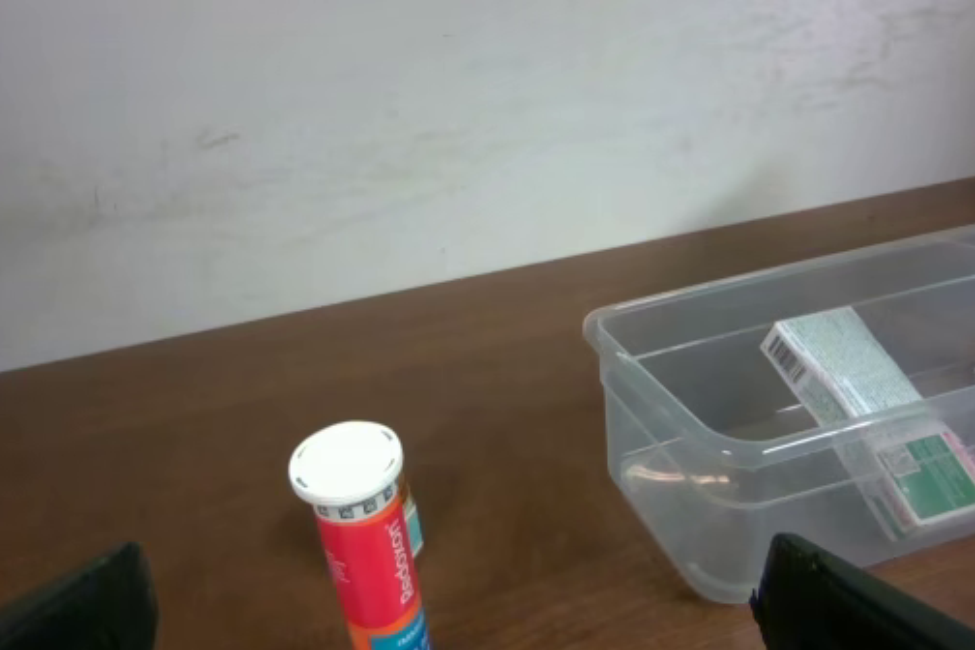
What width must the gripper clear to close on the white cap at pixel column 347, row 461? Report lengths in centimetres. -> Approximately 3.2cm
